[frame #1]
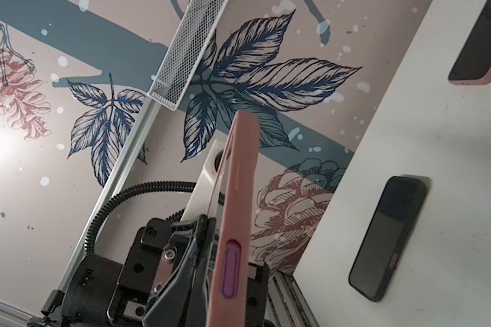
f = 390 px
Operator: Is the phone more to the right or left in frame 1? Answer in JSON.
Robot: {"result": "right"}
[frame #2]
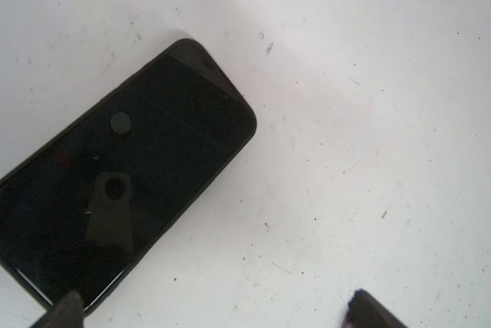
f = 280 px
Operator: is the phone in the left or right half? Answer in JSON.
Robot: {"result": "left"}
